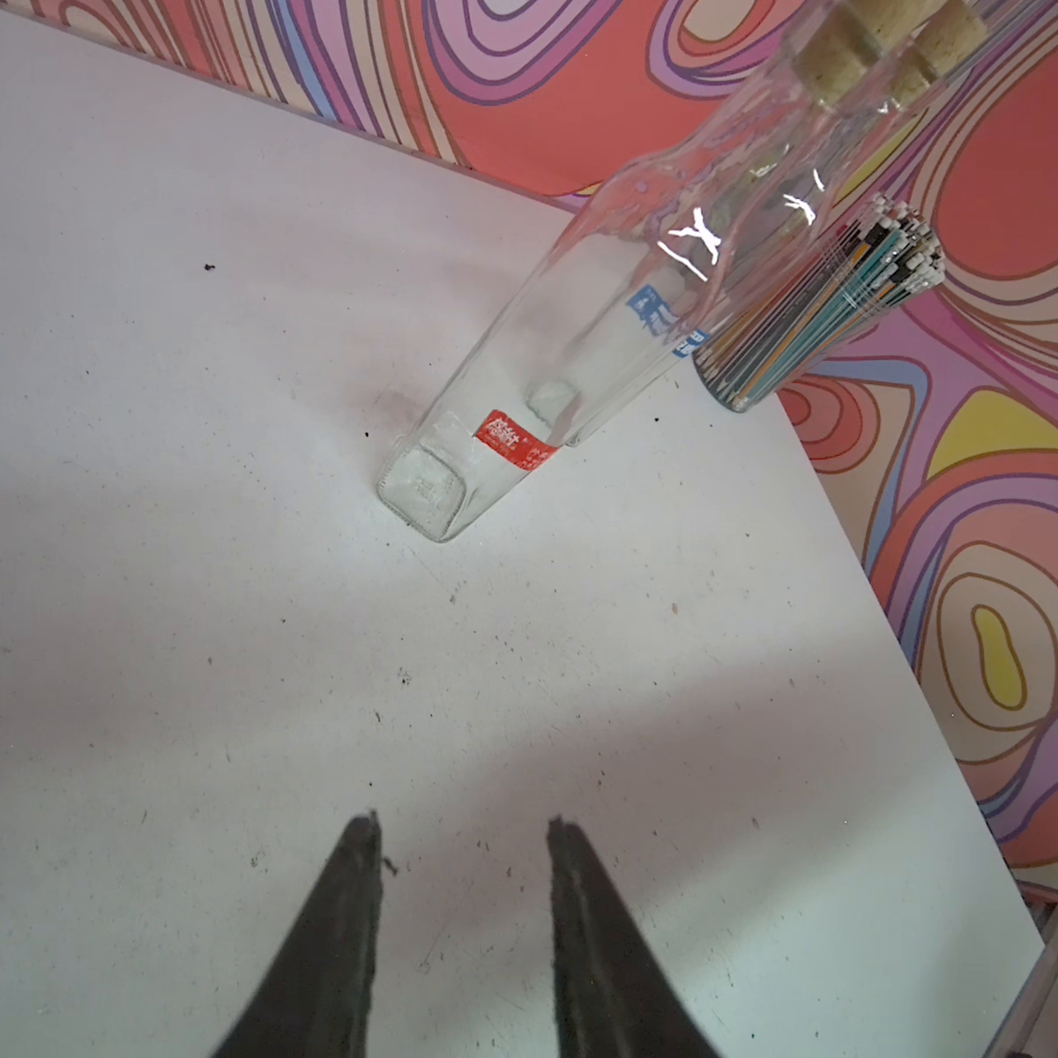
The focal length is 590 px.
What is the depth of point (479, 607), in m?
0.337
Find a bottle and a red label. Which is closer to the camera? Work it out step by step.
Bottle: at (609, 306), depth ≈ 21.0 cm
Red label: at (503, 435), depth ≈ 26.1 cm
Compare the depths: 21.0 < 26.1
Closer to the camera: bottle
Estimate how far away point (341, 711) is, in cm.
27.3
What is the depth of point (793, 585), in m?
0.520
